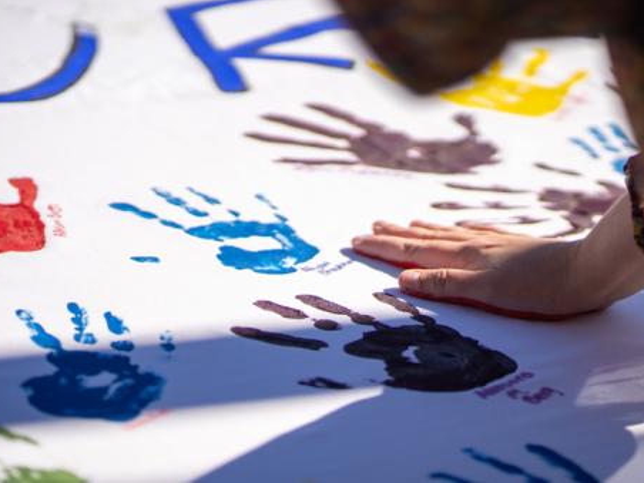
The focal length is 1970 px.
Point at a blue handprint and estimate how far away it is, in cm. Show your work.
Location: (235, 231)
Opposite edges: (110, 204), (311, 258)
Apparent size = √((311 − 110)² + (258 − 204)²) = 208 px
True size ≈ 13.7 cm
Depth = focal length × true size / apparent size = 1970 × 13.7 / 208 = 129.8 cm
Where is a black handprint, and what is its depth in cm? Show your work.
Location: (398, 346)
Opposite edges: (235, 326), (515, 369)
Apparent size = √((515 − 235)² + (369 − 326)²) = 283 px
True size ≈ 17.0 cm
Depth = focal length × true size / apparent size = 1970 × 17.0 / 283 = 118.3 cm
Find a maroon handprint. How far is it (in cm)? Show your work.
Location: (383, 144)
Opposite edges: (247, 133), (495, 158)
Apparent size = √((495 − 247)² + (158 − 133)²) = 249 px
True size ≈ 18.5 cm
Depth = focal length × true size / apparent size = 1970 × 18.5 / 249 = 146.4 cm
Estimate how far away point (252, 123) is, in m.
1.461
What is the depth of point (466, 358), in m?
1.182
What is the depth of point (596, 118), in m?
1.547
